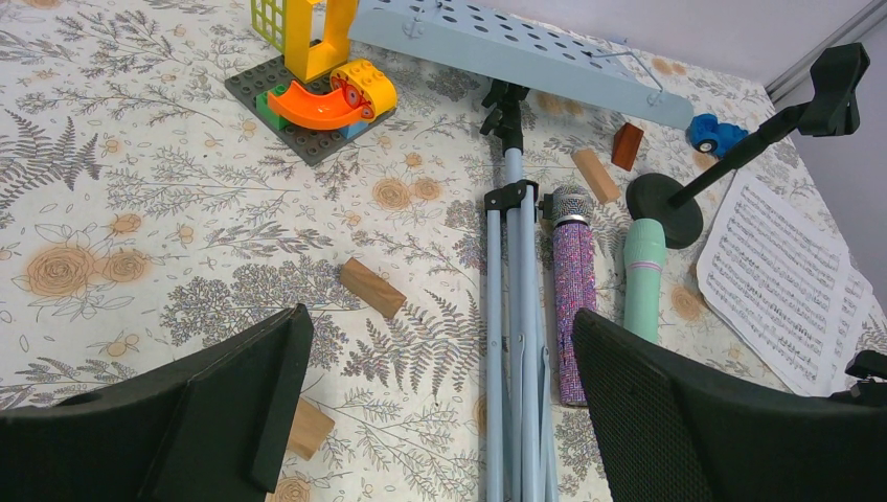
How far does the brown block at [359, 279] sit from the gripper fingertips? No need to be exact.
=> 25 cm
right shift needed to reach the purple glitter microphone at [568, 203]?
=> Yes
What distance is the purple glitter microphone at [568, 203] from the camera at? No need to be exact.
=> 48 cm
Please estimate the fingertips' distance from the mint-green microphone at [644, 241]. No need to be exact.
=> 42 cm
